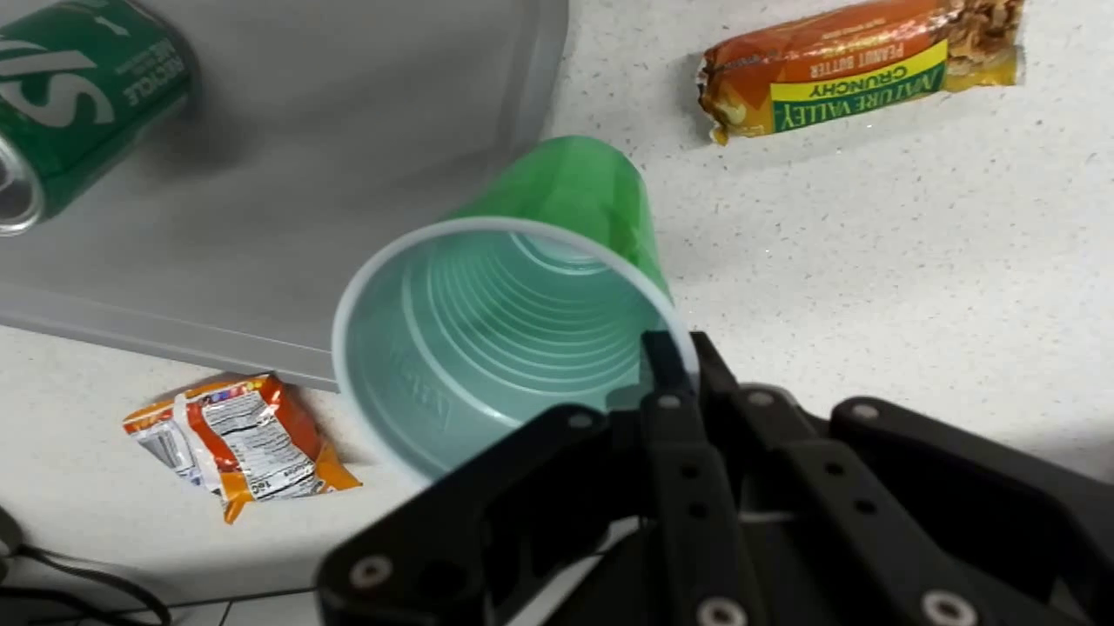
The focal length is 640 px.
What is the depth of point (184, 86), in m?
0.283
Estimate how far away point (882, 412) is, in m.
0.117
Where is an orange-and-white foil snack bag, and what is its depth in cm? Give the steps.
Pixel: (248, 443)
Edges: (219, 378), (256, 502)
Apparent span = sqrt((256 - 219)^2 + (502 - 378)^2) = 129 px
Physical span: about 8.6 cm
Depth = focal length * physical span / apparent span = 640 * 8.6 / 129 = 42.7 cm
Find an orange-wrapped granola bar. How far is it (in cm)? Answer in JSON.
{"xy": [858, 65], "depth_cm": 25.1}
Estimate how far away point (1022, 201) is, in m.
0.317
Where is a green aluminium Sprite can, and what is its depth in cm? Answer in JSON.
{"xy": [96, 104], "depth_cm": 23.2}
